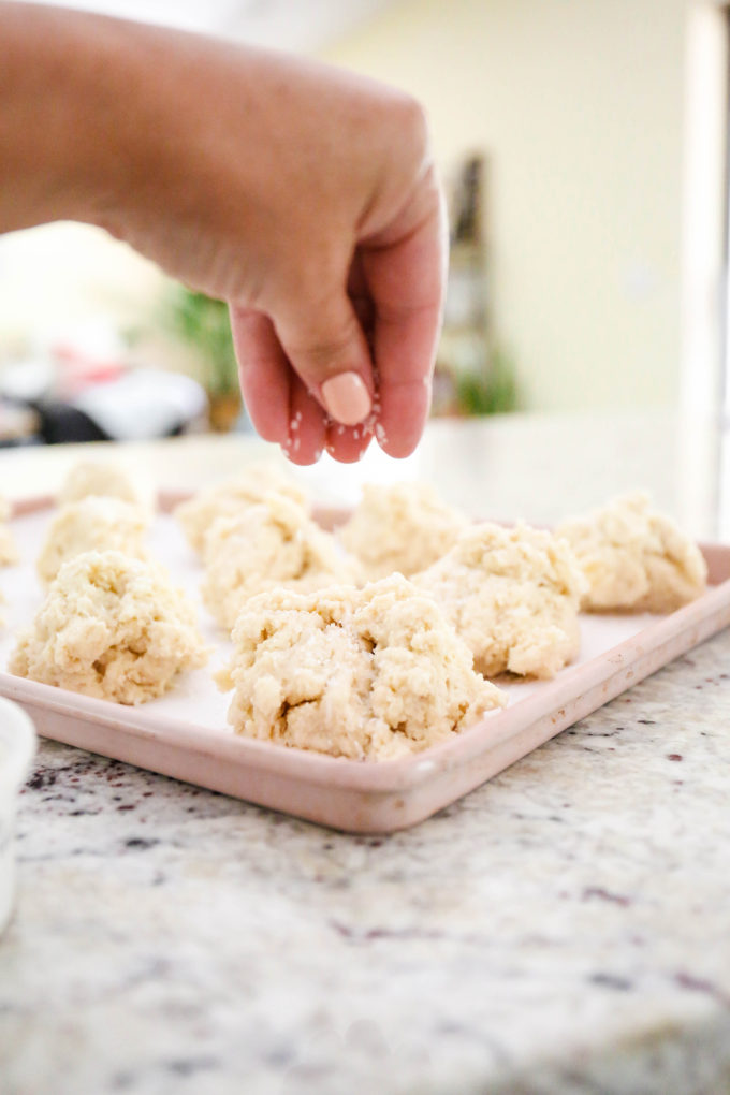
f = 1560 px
Quick one: depth of the spot at (134, 880)? Write numbers in words. Fourteen inches
Who's closer to the camera, the spot at (97, 192) or the spot at (398, 315)? The spot at (97, 192)
What's the length of the vector from the spot at (97, 192) to the raw biscuit dough at (352, 671)? Write numbers in words. Five inches
